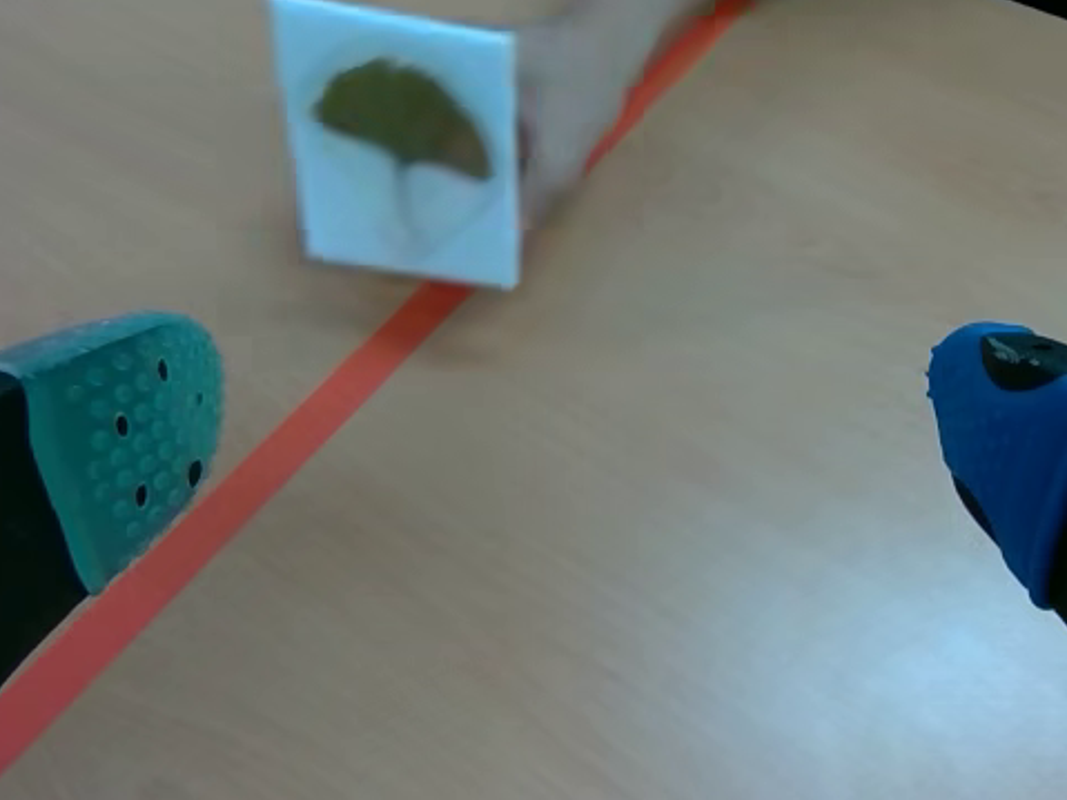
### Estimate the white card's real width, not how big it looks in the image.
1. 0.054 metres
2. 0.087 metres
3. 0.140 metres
2

